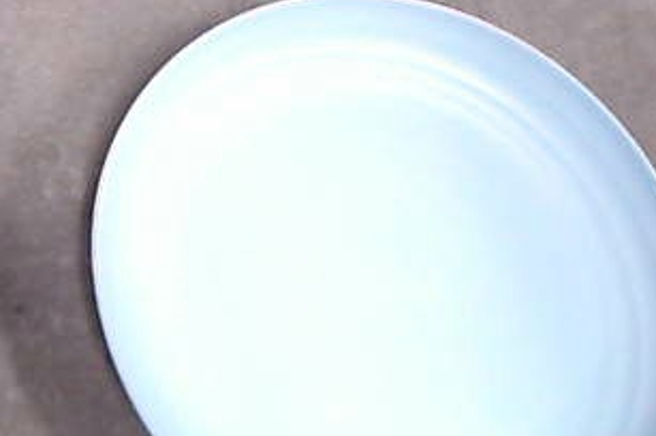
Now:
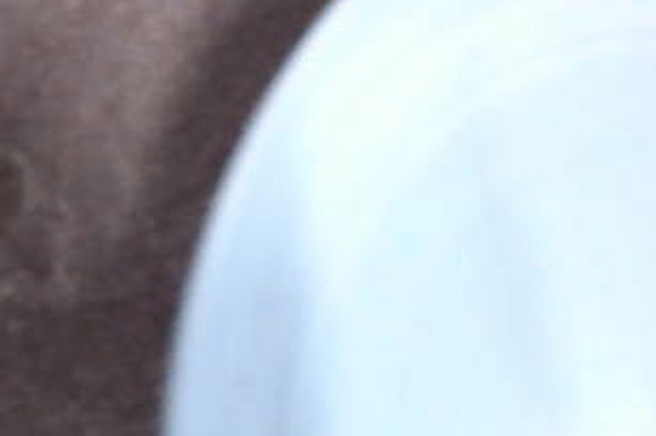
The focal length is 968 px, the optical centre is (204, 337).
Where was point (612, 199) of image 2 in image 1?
[345, 161]
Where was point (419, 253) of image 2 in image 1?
[247, 182]
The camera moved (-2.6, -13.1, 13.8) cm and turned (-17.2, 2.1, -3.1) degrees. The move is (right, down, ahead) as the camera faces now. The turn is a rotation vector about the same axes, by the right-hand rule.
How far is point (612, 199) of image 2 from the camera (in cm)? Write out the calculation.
Match in image 1: (345, 161)
Lens distortion: small
Corrected for the turn = (345, 161) rotated by (17.2, -2.1, 3.1) degrees = (341, -157)
Parallax in y = -157 − 199 = -356 px
Pixels from centre = -157 − 337 = -494 px
Depth = (focal length × move down − pixels from centre × move ahead) ÷ parallax = (968 × (-13.1) − (-494) × 13.8) ÷ (-356) = (-12680.8 − (-6817.2)) ÷ (-356) = -5863.6 ÷ (-356) = 16.5 cm
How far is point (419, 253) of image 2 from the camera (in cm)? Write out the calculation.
Match in image 1: (247, 182)
Lens distortion: small
Corrected for the turn = (247, 182) rotated by (17.2, -2.1, 3.1) degrees = (231, -139)
Parallax in y = -139 − 253 = -392 px
Pixels from centre = -139 − 337 = -476 px
Depth = (focal length × move down − pixels from centre × move ahead) ÷ parallax = (968 × (-13.1) − (-476) × 13.8) ÷ (-392) = (-12680.8 − (-6568.8)) ÷ (-392) = -6112 ÷ (-392) = 15.6 cm
